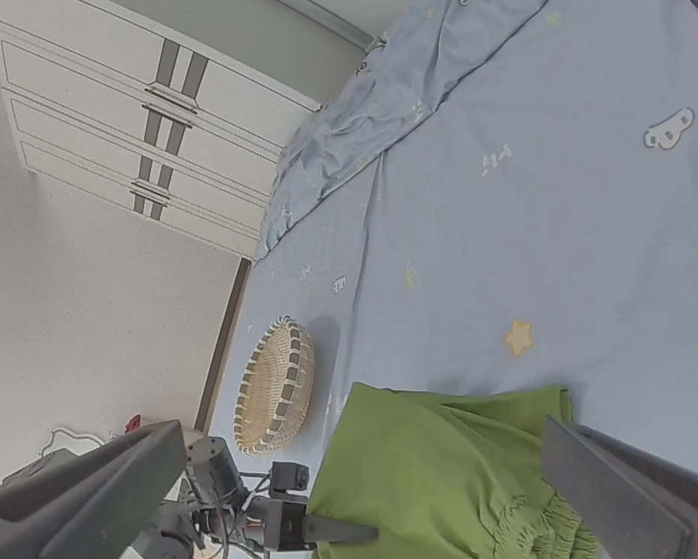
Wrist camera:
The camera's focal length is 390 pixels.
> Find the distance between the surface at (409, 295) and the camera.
55.0 cm.
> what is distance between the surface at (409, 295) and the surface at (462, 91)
35.9 cm.
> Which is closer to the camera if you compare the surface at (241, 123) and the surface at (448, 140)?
The surface at (448, 140).
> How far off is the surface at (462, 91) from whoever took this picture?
60.2 cm.
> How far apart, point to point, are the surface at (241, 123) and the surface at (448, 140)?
122.9 cm.
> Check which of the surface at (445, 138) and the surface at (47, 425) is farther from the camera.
The surface at (47, 425).
